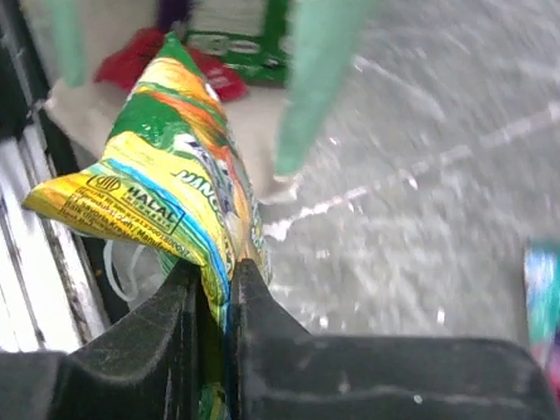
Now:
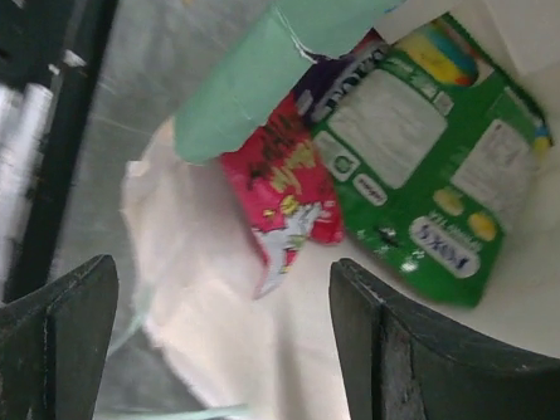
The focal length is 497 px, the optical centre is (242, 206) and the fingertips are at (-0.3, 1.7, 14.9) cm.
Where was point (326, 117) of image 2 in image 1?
[188, 26]
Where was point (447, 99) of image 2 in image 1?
out of view
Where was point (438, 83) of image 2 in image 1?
out of view
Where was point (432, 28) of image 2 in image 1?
out of view
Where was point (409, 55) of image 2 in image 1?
out of view
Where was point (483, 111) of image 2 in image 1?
out of view
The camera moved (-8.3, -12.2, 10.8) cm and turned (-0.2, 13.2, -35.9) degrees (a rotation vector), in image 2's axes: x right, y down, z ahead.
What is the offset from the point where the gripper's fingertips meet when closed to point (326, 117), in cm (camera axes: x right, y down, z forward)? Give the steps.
In image 1: (188, 26)
Lens distortion: small
Without the rotation = (188, 26) rotated by (0.2, -13.2, 35.9) degrees = (197, -13)
Parallax in y = -13 - 117 = -130 px
Pixels from centre = -13 - 206 = -219 px
Depth = (focal length · move down - pixels from centre · move ahead) / parallax = (497 · (-12.2) - (-219) · 10.8) / (-130) = (-6063.4 - (-2365.2)) / (-130) = -3698.2 / (-130) = 28.4 cm
Right of the camera = (x - centre x) · depth / focal length = (326 - 242) · 28.4 / 497 = 4.8 cm
Down from the camera = (y - centre y) · depth / focal length = (117 - 206) · 28.4 / 497 = -5.1 cm
Offset = (right, down, depth) - fingertips = (4.8, -5.1, 28.4) - (-0.3, 1.7, 14.9) = (5.1, -6.8, 13.5) cm
Would closing now pinch that exact spot? no
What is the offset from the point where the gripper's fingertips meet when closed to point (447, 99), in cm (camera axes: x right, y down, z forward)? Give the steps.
In image 1: out of view, so can't triangulate
Depth by eye ≈ 30.7 cm
Right of the camera = (x - centre x) · depth / focal length = (447 - 242) · 30.7 / 497 = 12.7 cm
Down from the camera = (y - centre y) · depth / focal length = (99 - 206) · 30.7 / 497 = -6.6 cm
Offset = (right, down, depth) - fingertips = (12.7, -6.6, 30.7) - (-0.3, 1.7, 14.9) = (13.0, -8.3, 15.8) cm
Would closing now pinch that exact spot? no
